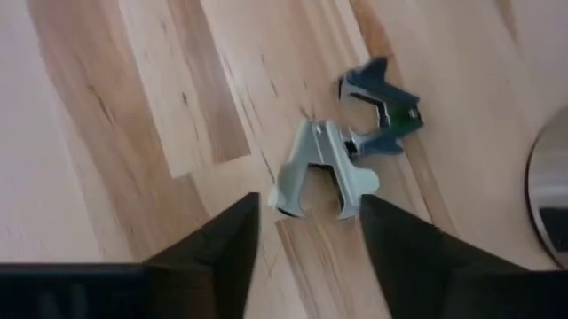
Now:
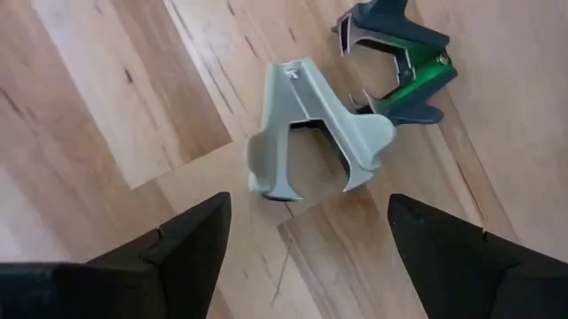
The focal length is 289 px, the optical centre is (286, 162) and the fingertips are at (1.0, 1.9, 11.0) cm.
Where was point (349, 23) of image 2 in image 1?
[344, 81]
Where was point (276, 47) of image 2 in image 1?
[292, 91]
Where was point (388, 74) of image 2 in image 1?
[370, 118]
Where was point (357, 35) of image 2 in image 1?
[349, 89]
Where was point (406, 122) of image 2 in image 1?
[380, 153]
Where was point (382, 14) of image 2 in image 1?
[369, 77]
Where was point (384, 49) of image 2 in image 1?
[369, 101]
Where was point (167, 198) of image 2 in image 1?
[197, 188]
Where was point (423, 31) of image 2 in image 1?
[399, 92]
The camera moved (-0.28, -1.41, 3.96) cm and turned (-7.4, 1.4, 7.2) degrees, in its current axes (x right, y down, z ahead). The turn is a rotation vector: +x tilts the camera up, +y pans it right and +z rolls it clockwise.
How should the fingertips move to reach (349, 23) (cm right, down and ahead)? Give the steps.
Match in image 1: (344, 81)
Lens distortion: small
With the camera's turn undone = (344, 81) rotated by (7.4, -1.4, -7.2) degrees = (326, 33)
Shift in x = 326 - 349 = -23 px
Pixels from centre = 326 - 286 = 40 px
Depth = (focal length * move right - pixels from centre * move ahead) / shift = (289 * (-0.28) - 40 * 3.96) / (-23) = (-80.92 - 158.4) / (-23) = -239.32 / (-23) = 10.4 cm
Right of the camera = (x - centre x) * depth / focal length = (349 - 286) * 10.4 / 289 = 2.3 cm
Down from the camera = (y - centre y) * depth / focal length = (23 - 162) * 10.4 / 289 = -5.0 cm
Offset = (right, down, depth) - fingertips = (2.3, -5.0, 10.4) - (1.0, 1.9, 11.0) = (1.3, -6.9, -0.6) cm
Would the fingertips close on that exact spot? no
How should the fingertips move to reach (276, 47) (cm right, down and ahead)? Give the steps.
Match in image 1: (292, 91)
Lens distortion: small
With the camera's turn undone = (292, 91) rotated by (7.4, -1.4, -7.2) degrees = (273, 50)
Shift in x = 273 - 276 = -3 px, too small to triangulate
Depth ≈ 12.5 cm
Right of the camera = (x - centre x) * depth / focal length = (276 - 286) * 12.5 / 289 = -0.4 cm
Down from the camera = (y - centre y) * depth / focal length = (47 - 162) * 12.5 / 289 = -5.0 cm
Offset = (right, down, depth) - fingertips = (-0.4, -5.0, 12.5) - (1.0, 1.9, 11.0) = (-1.4, -6.9, 1.5) cm
Would the fingertips close on that exact spot? no
